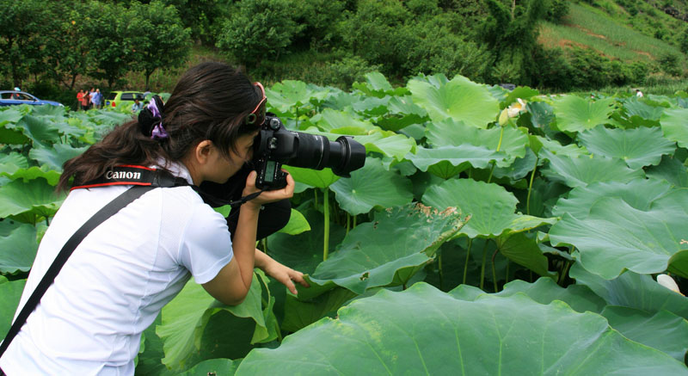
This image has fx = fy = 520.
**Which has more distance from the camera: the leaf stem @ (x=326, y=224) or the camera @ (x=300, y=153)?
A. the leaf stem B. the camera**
A

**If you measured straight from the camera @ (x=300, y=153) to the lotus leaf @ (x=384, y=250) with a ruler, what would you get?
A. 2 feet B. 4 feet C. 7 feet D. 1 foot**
D

